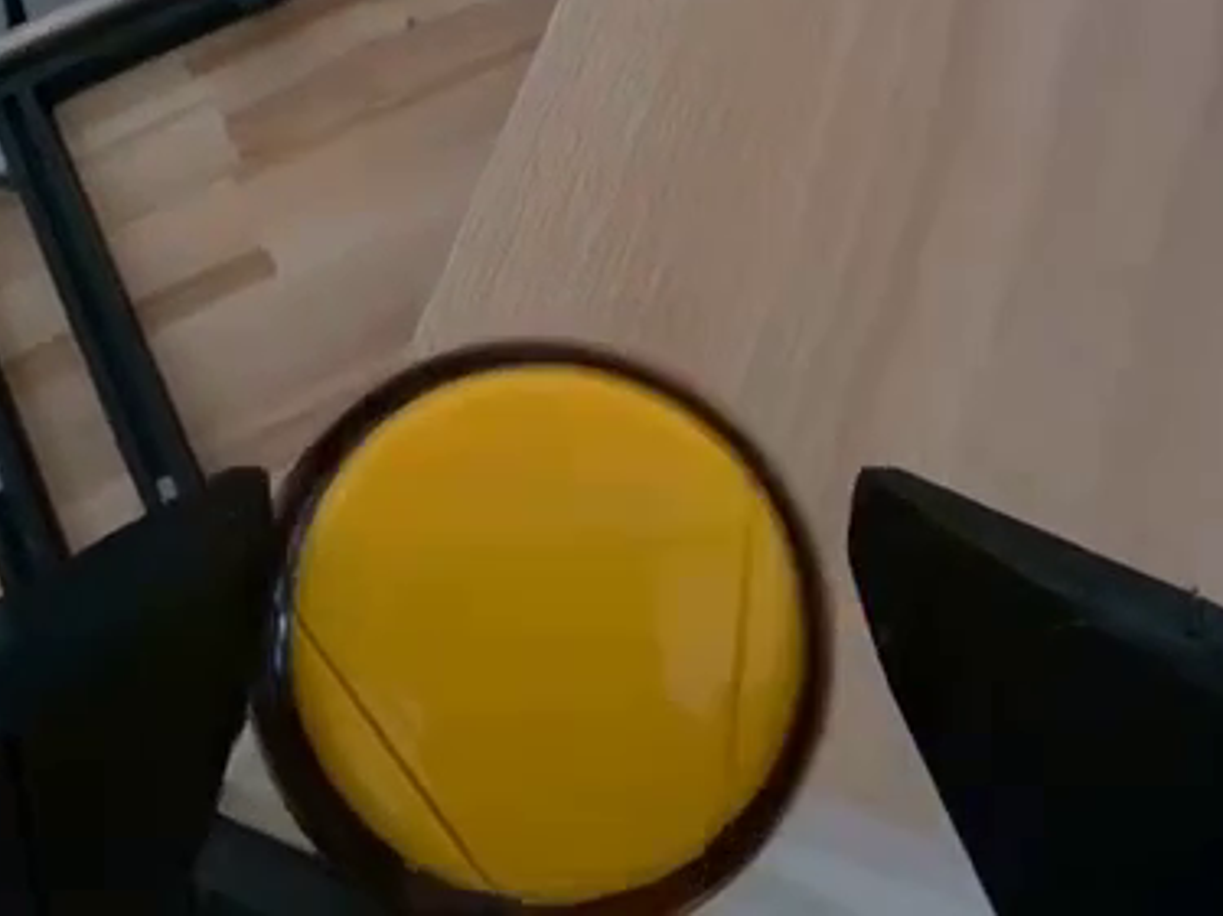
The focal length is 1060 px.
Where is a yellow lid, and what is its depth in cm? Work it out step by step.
Pixel: (552, 624)
Edge pixels: (265, 629), (823, 629)
Size in pixels = 823 − 265 = 558 px
Real size ≈ 5.0 cm
Depth = focal length × real size ÷ size in pixels = 1060 × 5.0 ÷ 558 = 9.5 cm
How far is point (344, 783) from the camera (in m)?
0.090
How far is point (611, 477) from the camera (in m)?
0.095
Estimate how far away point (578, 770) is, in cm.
8.9
